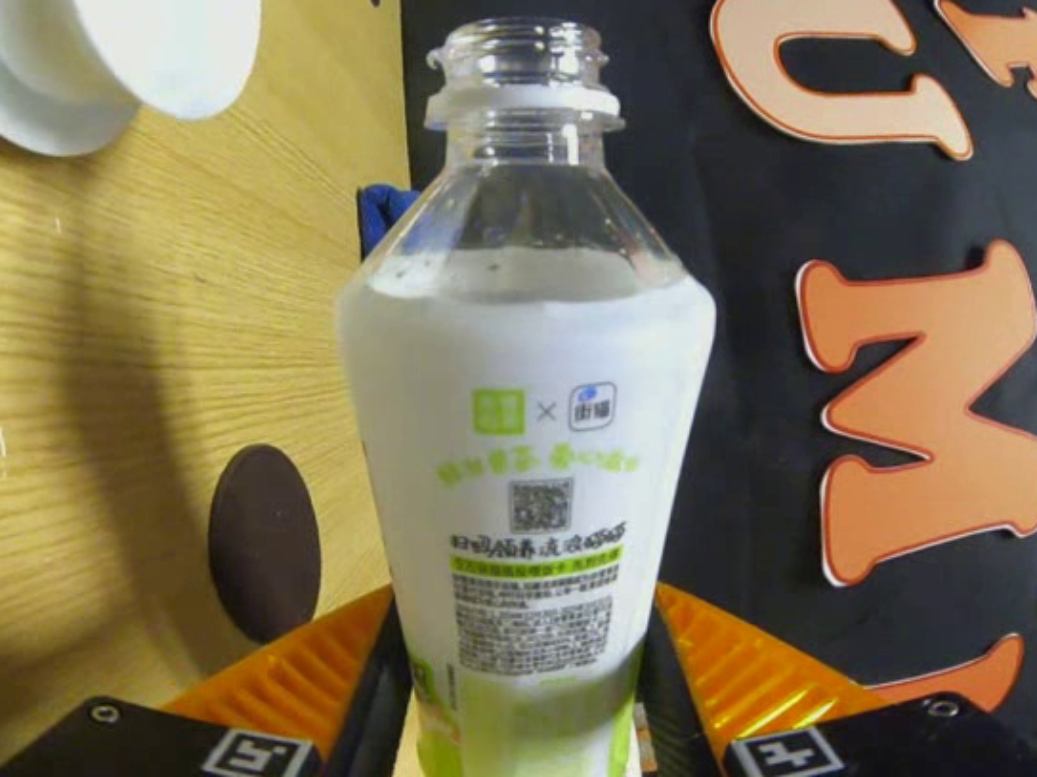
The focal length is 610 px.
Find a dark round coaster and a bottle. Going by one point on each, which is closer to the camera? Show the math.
Dark round coaster: pixel (245, 539), depth ~ 21.7 cm
Bottle: pixel (524, 315), depth ~ 7.6 cm
Compare the depths: 7.6 < 21.7
Answer: bottle
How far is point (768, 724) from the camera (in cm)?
7.1
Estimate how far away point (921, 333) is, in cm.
53.8
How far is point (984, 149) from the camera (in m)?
0.570
